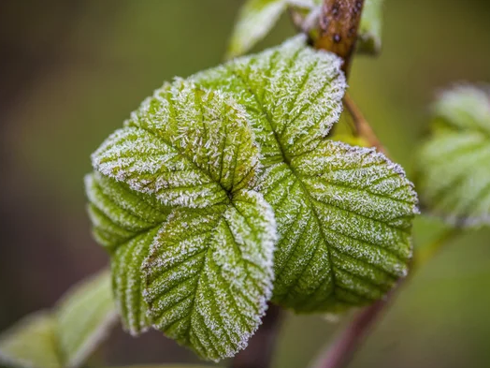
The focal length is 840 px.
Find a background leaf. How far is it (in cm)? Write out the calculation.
Location: (319, 183)
Edges: (268, 50), (367, 302)
Size in the image = √((367 - 268)² + (302 - 50)²) = 271 px
True size ≈ 5.0 cm
Distance from the camera = focal length · true size / size in the image = 840 · 5.0 / 271 = 15.5 cm
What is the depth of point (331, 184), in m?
0.153
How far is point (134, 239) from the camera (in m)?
0.163
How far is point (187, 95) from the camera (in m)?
0.153
